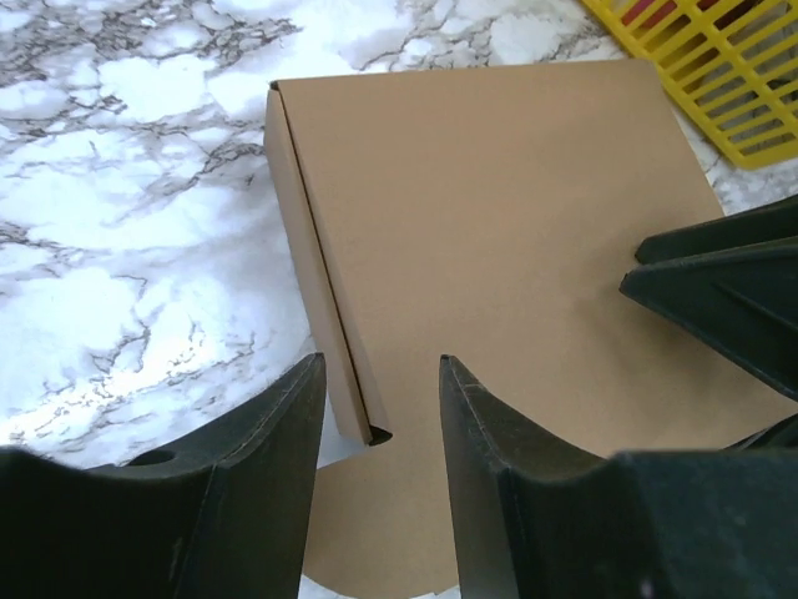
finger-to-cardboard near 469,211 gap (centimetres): 11.9
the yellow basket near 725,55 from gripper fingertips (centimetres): 37.0
